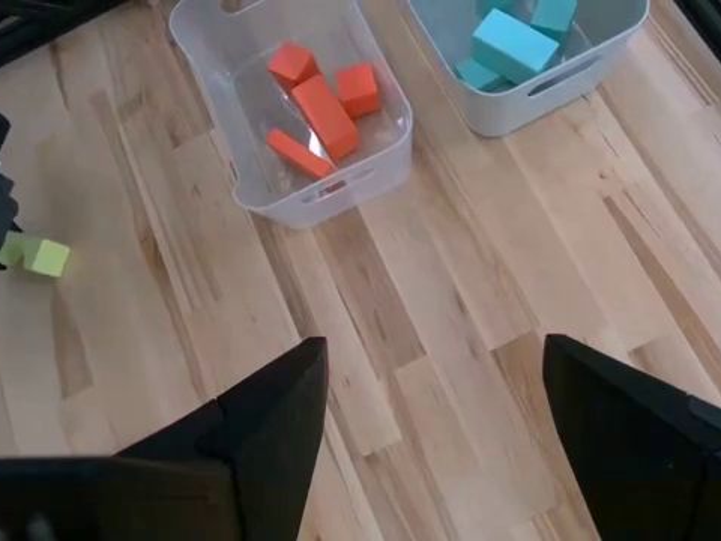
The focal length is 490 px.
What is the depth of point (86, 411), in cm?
41.2
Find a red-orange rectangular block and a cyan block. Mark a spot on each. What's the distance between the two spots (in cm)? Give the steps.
Red-orange rectangular block: at (334, 126), depth ≈ 39.8 cm
Cyan block: at (514, 50), depth ≈ 37.3 cm
Offset across the image ≈ 15.1 cm
Depth offset = 39.8 - 37.3 = 2.5 cm
Distance = √(offset across the image² + depth offset²) = √(15.1² + 2.5²) = 15.3 cm
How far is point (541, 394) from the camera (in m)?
0.367
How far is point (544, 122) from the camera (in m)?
0.408
